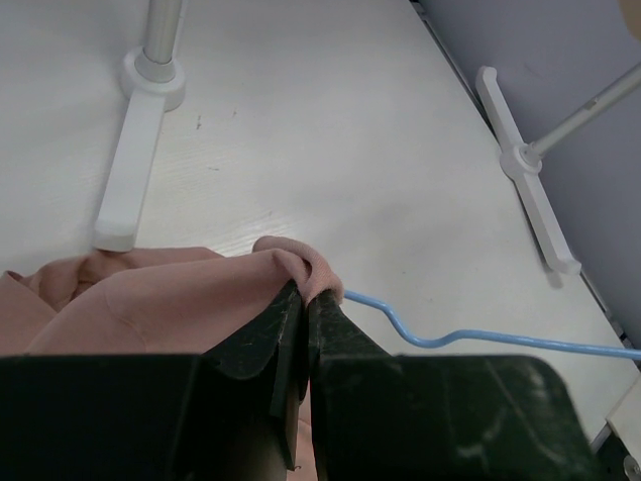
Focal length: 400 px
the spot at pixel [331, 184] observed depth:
448 mm
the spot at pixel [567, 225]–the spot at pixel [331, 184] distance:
443 mm
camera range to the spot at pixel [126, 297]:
177 mm
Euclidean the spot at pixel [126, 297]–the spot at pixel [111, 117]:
256 mm
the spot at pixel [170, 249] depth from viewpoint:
331 mm
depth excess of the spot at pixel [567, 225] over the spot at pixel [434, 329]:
212 mm
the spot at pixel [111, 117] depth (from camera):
365 mm
